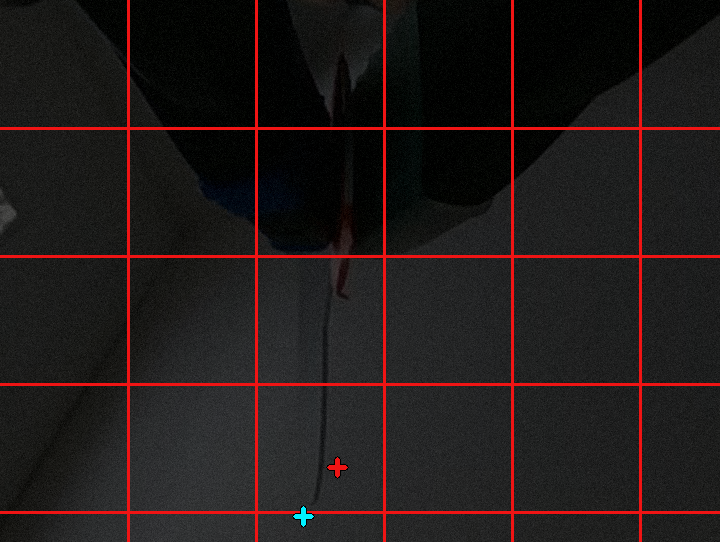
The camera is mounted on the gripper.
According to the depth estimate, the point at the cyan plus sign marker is 1.32 m from the camera.
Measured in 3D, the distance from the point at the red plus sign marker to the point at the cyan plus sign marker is 0.11 m.
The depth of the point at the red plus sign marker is 1.40 m.
